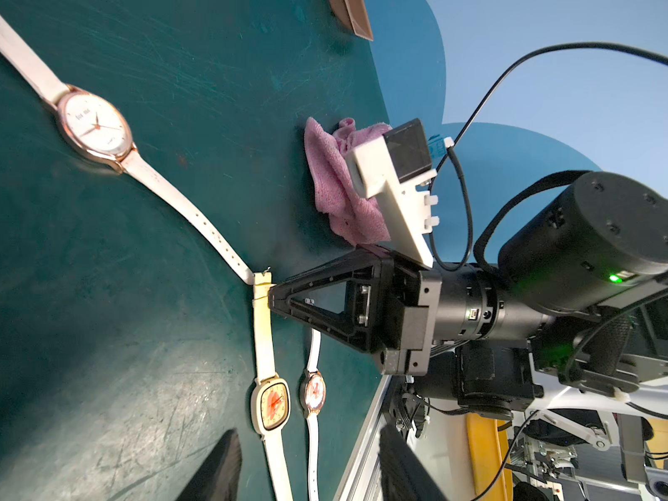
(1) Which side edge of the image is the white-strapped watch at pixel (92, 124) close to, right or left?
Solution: left
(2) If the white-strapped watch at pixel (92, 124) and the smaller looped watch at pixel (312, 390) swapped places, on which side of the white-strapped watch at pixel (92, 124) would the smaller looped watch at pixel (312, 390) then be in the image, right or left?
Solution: left
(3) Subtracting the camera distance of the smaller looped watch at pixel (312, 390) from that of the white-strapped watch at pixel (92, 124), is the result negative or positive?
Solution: negative
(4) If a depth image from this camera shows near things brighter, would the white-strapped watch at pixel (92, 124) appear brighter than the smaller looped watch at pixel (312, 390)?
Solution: yes
